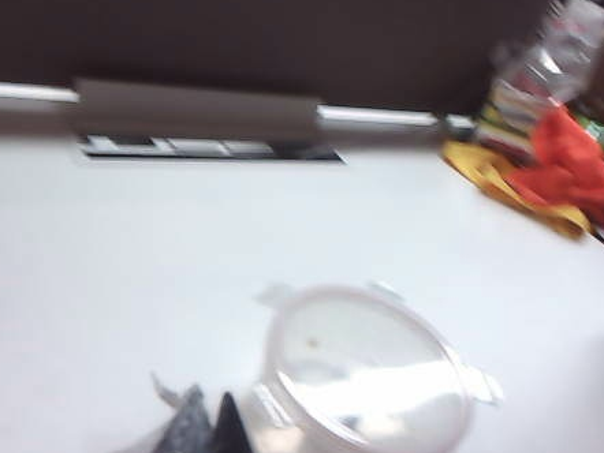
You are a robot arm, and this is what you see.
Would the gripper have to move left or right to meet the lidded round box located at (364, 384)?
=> Right.
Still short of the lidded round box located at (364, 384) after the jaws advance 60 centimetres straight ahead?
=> No.
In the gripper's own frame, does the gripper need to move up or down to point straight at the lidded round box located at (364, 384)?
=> Down.
